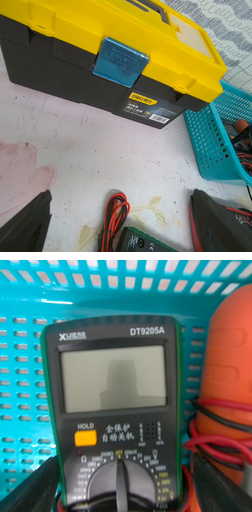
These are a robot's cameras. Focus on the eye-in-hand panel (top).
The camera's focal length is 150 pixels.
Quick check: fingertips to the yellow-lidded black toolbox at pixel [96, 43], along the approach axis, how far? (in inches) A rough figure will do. About 6 inches
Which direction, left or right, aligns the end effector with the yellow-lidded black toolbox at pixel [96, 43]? Left
